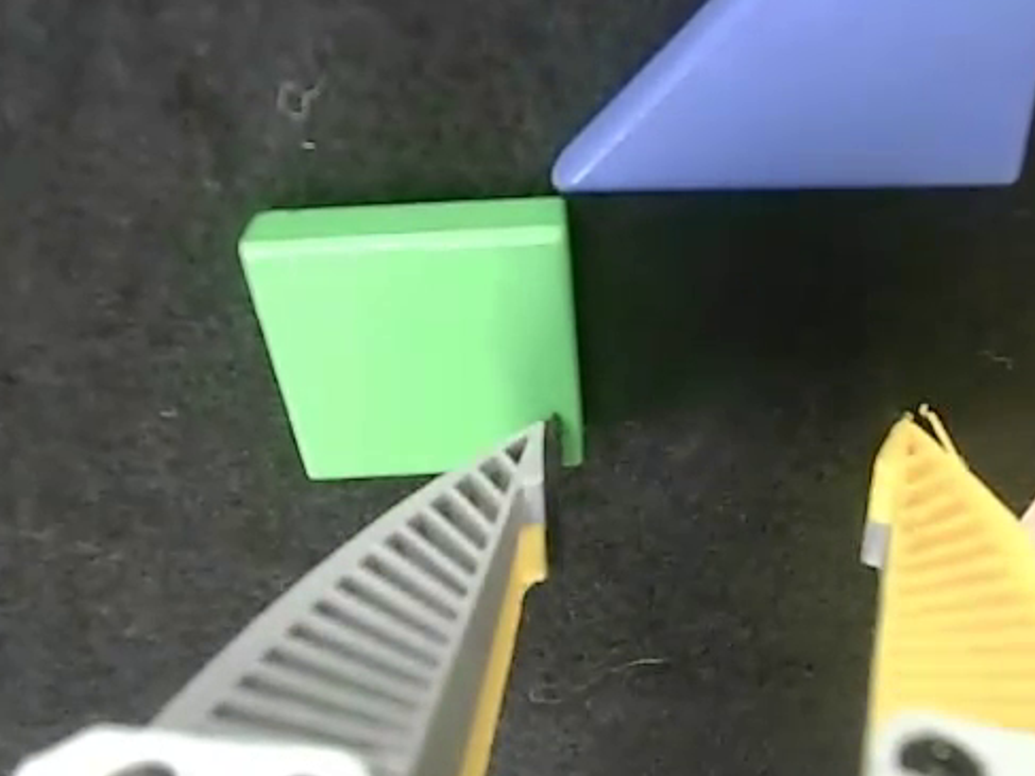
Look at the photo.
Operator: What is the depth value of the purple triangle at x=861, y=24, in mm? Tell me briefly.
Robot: In this image, the depth of the purple triangle at x=861, y=24 is roughly 91 mm.
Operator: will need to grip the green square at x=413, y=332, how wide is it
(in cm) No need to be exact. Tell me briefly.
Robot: The green square at x=413, y=332 is roughly 4 cm across.
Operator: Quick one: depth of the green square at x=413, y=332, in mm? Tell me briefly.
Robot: Relative to the camera, the green square at x=413, y=332 sits at a depth of 110 mm.
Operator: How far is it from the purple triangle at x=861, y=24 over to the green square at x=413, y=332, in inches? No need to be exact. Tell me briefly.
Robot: Going straight from the purple triangle at x=861, y=24 to the green square at x=413, y=332 covers 2 in.
